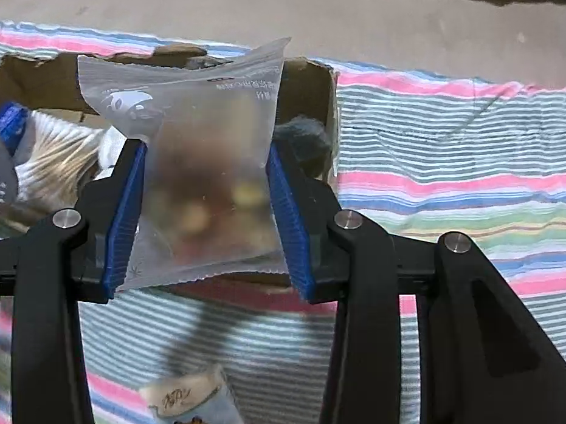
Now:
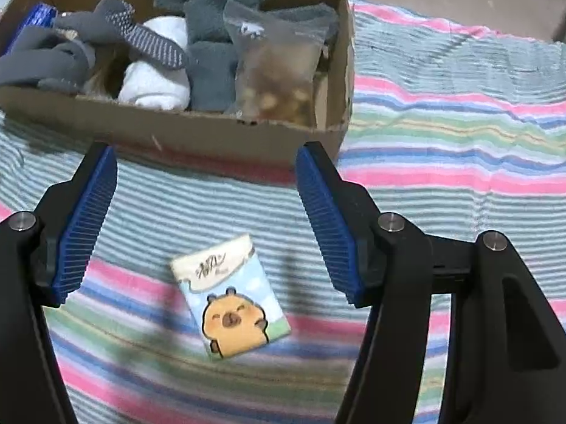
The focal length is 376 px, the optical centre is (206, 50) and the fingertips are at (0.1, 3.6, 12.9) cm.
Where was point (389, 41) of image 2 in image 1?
[400, 120]
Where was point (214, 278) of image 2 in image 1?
[180, 408]
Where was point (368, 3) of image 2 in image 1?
[376, 70]
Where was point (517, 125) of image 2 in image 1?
[546, 210]
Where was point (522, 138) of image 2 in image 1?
[550, 227]
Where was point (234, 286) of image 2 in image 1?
[200, 416]
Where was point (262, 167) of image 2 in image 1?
[240, 291]
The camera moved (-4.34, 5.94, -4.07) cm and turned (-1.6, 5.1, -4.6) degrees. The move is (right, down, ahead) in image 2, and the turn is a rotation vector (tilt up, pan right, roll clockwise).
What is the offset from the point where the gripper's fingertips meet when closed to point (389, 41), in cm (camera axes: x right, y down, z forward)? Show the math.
Same point in image 1: (400, 120)
Lens distortion: too large to triangulate
Depth by eye ≈ 28.9 cm
Right of the camera ≈ 15.3 cm
Down from the camera ≈ -0.7 cm
Offset = (right, down, depth) − fingertips = (15.3, -0.7, 28.9) − (0.1, 3.6, 12.9) = (15.2, -4.3, 16.0) cm
Would the fingertips close on that exact spot? no
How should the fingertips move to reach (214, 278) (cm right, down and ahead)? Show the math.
Same point in image 1: (180, 408)
Lens distortion: too large to triangulate
Depth by eye ≈ 16.9 cm
Right of the camera ≈ 0.4 cm
Down from the camera ≈ 11.8 cm
Offset = (right, down, depth) − fingertips = (0.4, 11.8, 16.9) − (0.1, 3.6, 12.9) = (0.3, 8.2, 4.0) cm
Would the fingertips close on that exact spot? no
